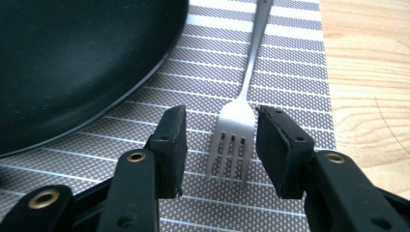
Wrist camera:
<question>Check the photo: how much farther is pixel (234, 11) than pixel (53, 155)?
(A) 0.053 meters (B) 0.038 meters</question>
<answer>A</answer>
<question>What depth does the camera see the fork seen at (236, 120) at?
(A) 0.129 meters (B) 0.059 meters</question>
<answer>A</answer>
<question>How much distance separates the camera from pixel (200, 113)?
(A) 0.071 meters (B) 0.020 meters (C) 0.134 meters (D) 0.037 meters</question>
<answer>C</answer>
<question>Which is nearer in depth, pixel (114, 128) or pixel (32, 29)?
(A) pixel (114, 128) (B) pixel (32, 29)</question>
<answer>A</answer>
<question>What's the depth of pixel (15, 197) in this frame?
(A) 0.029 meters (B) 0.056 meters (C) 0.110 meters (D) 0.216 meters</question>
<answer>C</answer>
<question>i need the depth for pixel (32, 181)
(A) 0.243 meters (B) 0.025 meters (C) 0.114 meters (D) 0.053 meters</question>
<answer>C</answer>
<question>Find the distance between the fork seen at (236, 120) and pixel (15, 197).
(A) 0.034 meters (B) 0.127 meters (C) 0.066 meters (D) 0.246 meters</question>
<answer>B</answer>
